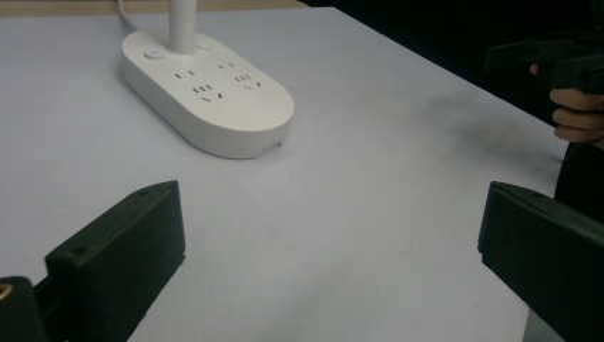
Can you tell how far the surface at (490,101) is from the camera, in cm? 50.5
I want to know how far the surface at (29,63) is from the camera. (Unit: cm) 26.5
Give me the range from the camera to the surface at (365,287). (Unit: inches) 7.8
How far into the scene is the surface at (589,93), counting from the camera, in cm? 29.5
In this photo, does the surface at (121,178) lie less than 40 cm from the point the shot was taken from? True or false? true
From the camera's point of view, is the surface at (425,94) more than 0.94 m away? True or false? false
